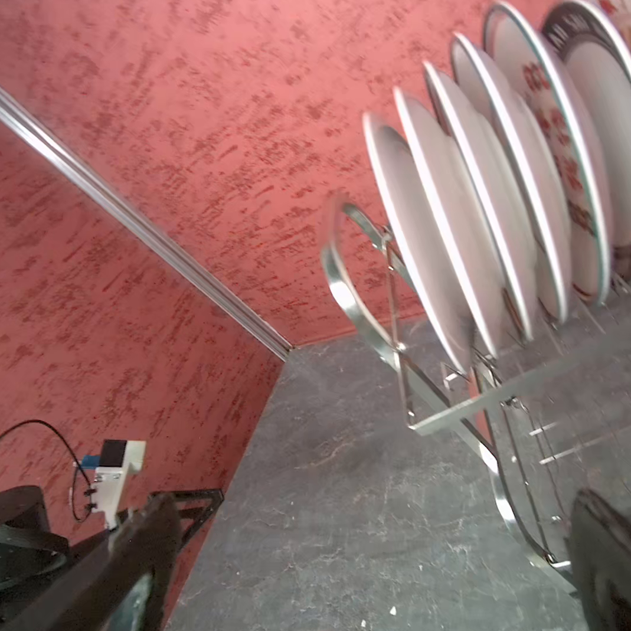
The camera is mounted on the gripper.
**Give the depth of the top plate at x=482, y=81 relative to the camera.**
about 202 mm

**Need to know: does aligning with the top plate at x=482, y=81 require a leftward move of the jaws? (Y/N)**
N

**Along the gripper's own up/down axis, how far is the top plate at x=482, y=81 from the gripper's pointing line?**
up by 88 mm

